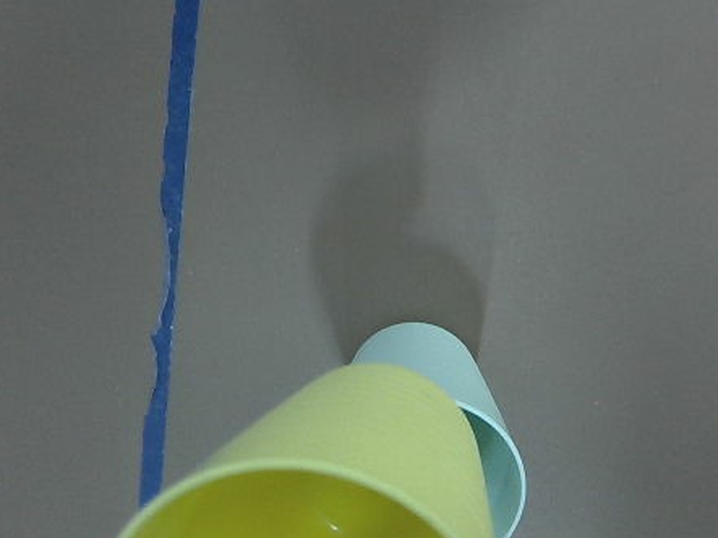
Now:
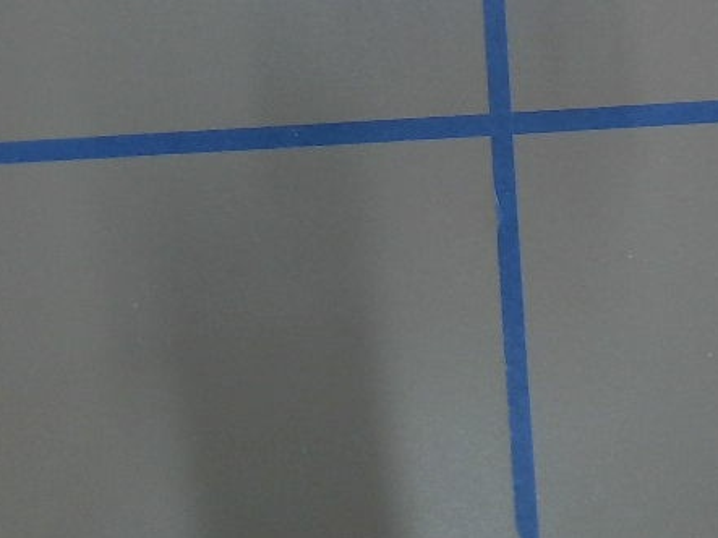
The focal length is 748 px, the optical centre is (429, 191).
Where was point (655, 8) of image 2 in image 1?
out of view
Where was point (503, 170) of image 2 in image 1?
out of view
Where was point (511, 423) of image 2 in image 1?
out of view
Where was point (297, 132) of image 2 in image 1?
out of view
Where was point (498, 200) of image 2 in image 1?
out of view
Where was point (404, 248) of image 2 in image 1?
out of view
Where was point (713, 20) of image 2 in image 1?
out of view
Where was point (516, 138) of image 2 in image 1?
out of view
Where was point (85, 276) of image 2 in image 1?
out of view
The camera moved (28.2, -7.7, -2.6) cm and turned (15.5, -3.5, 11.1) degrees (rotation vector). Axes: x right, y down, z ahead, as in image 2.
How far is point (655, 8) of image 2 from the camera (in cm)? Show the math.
Same point in image 1: out of view, so can't triangulate
Depth ≈ 34.2 cm
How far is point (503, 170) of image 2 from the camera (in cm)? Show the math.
Same point in image 1: out of view, so can't triangulate
Depth ≈ 34.1 cm
